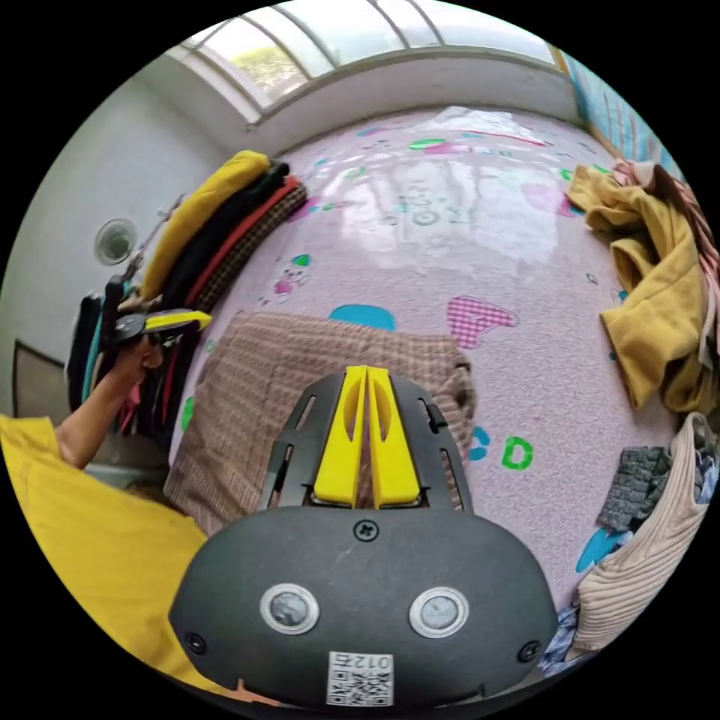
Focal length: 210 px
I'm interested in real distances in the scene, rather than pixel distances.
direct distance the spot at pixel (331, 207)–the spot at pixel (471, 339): 547 millimetres
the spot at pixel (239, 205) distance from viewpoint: 436 millimetres
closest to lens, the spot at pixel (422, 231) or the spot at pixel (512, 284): The spot at pixel (512, 284)
